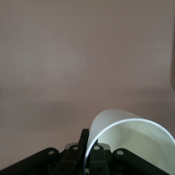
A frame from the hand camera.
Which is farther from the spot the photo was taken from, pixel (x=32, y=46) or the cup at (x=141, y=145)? pixel (x=32, y=46)
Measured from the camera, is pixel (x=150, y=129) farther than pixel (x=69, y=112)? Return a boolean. false
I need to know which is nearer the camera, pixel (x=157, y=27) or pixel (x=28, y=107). pixel (x=157, y=27)
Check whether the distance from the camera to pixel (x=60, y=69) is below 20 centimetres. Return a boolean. false
